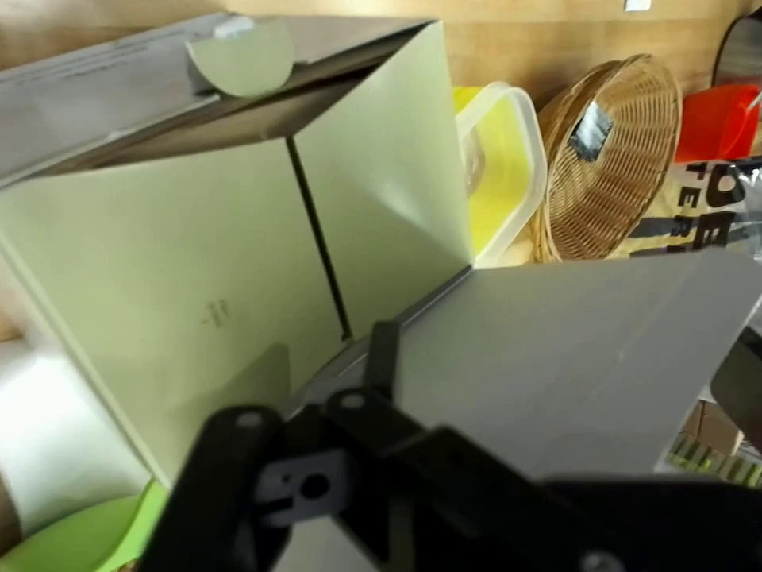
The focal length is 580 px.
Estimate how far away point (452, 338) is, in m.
0.21
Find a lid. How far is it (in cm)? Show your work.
Position in the image: (490, 149)
Opposite edges: (493, 82), (514, 239)
Span in the image = sqrt((514 - 493)^2 + (239 - 82)^2) = 158 px
Real span ≈ 11.9 cm
Depth = focal length * real span / span in the image = 580 * 11.9 / 158 = 43.7 cm
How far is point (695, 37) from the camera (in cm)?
79.8
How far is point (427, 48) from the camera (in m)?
0.21
